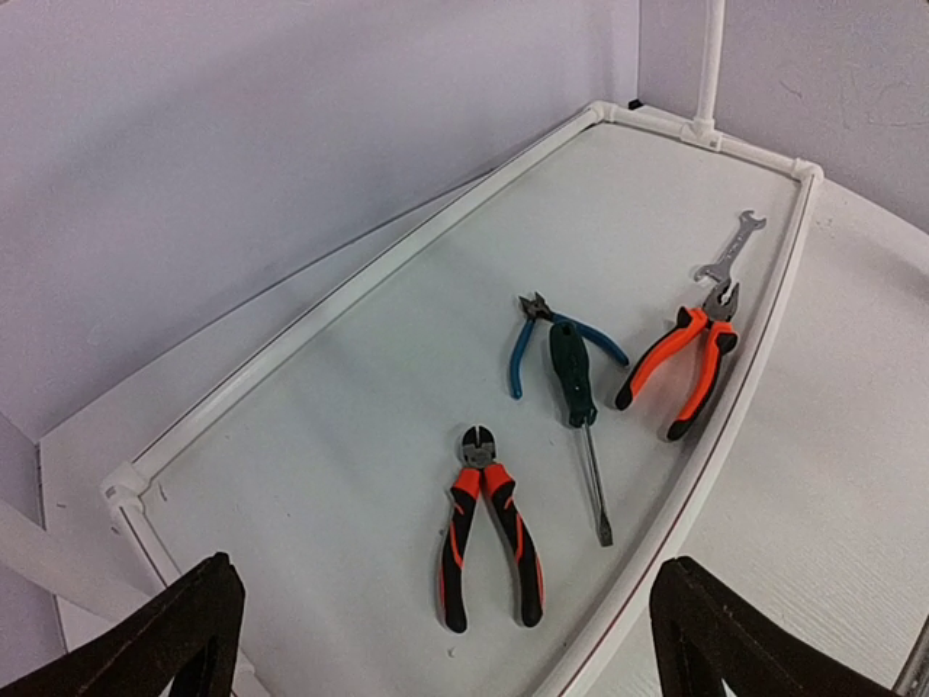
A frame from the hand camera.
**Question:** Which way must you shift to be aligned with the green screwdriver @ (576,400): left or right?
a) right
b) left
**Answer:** a

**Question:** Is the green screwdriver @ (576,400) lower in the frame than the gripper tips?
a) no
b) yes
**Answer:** a

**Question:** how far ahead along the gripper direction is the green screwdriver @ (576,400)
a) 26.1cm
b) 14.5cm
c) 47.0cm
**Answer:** a

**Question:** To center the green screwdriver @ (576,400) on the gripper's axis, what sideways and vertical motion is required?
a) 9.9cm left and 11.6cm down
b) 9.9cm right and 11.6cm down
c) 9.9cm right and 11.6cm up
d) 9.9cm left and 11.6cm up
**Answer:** b

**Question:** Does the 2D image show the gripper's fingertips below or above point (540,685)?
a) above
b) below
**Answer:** a

